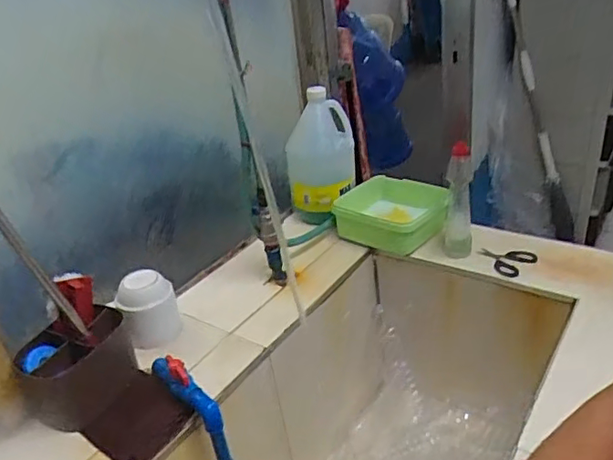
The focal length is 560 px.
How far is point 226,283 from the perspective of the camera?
112.6 centimetres

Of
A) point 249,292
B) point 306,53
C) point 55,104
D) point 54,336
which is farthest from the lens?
point 306,53

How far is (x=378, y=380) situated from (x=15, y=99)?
0.978m

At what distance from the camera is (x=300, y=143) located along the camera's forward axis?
1260mm

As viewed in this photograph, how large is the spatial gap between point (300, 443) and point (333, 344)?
25.8 centimetres

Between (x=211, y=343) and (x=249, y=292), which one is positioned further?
(x=249, y=292)

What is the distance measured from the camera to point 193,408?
800mm

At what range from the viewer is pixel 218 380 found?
900 millimetres

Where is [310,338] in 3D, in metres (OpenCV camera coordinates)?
(0.009, 0.247, 1.277)

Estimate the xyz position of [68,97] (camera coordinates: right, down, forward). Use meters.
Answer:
(-0.390, -0.218, 0.913)

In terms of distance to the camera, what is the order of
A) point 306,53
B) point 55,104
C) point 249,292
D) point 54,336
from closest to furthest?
point 54,336, point 55,104, point 249,292, point 306,53

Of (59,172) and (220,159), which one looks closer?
(59,172)

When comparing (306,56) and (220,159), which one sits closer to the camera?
(220,159)

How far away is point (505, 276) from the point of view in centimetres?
107.1

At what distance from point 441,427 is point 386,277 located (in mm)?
317

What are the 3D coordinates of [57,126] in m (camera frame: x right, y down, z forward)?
(-0.435, -0.181, 0.973)

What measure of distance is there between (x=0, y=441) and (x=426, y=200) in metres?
0.978

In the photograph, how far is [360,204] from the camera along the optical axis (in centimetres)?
126.9

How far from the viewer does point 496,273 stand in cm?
108.4

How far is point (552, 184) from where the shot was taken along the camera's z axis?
2706 mm

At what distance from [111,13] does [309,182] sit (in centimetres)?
66.2

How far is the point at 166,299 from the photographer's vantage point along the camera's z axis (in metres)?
0.935

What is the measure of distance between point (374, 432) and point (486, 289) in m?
0.390
